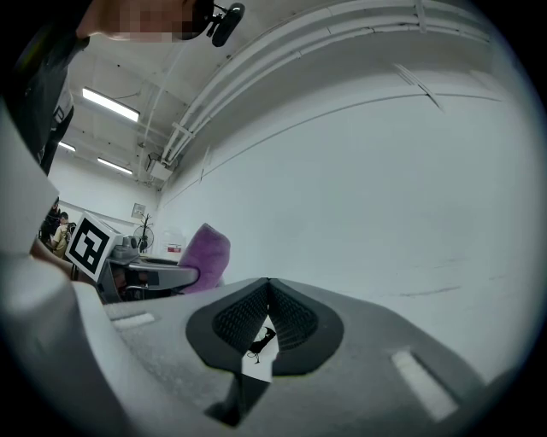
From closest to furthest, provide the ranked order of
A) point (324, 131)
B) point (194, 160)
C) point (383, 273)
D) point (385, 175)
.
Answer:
point (383, 273) < point (385, 175) < point (324, 131) < point (194, 160)

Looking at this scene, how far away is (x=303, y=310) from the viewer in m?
0.066

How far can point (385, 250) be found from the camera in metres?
0.410

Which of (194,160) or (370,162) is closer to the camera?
(370,162)

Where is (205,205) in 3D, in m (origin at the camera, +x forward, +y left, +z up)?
(1.337, 0.724, 0.122)

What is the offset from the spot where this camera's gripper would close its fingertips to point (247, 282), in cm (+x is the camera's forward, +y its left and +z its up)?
(-1.1, 1.2, 0.0)

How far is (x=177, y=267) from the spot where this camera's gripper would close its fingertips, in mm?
135

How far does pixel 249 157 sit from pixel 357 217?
0.956m

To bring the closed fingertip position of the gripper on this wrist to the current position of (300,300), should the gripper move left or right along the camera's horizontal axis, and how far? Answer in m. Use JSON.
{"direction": "right", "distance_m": 0.025}

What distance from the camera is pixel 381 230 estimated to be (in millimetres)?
436

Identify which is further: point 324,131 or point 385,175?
point 324,131

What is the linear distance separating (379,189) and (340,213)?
212 mm

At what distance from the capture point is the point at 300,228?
2.155 feet

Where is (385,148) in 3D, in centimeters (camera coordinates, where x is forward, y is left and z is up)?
(46.7, -55.3, 32.9)

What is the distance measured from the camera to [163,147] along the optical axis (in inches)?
87.52

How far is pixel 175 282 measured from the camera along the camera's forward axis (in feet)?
0.451

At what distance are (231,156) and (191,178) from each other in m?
1.093

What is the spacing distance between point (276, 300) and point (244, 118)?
182.7 centimetres

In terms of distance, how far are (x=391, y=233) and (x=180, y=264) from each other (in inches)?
26.31

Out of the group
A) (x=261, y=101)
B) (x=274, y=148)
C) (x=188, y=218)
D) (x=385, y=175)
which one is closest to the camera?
(x=385, y=175)

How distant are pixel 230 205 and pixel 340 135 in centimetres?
93.8

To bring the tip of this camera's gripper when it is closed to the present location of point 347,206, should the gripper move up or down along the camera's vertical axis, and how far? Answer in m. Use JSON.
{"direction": "up", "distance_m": 0.100}

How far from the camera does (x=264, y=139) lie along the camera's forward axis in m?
1.004

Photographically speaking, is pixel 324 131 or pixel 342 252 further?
pixel 324 131

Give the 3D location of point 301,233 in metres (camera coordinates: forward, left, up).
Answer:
(0.648, -0.153, -0.087)

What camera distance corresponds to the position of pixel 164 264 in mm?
151

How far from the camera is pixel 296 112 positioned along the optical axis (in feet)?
2.849
